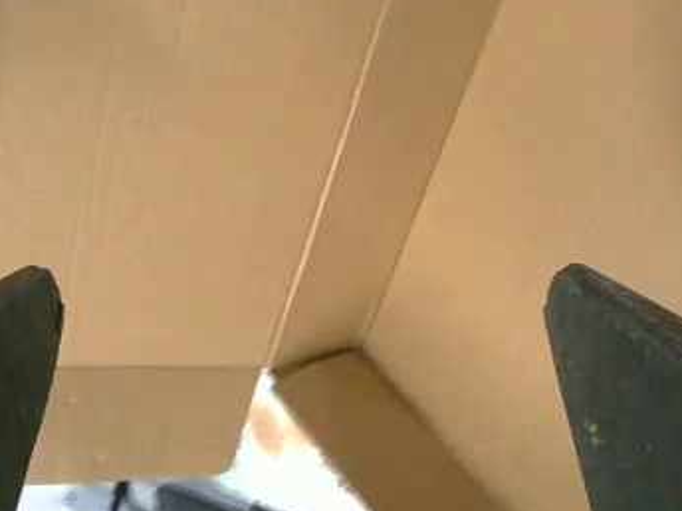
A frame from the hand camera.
Query: Next, the distance between pixel (145,212) and pixel (379,500). [cm]
Result: 17.5cm
Query: How far is pixel (552,494) from me, looking through this camera in cm?
Result: 39.5cm
Query: Estimate the distance between the camera and pixel (145,212). [cm]
Result: 33.5cm
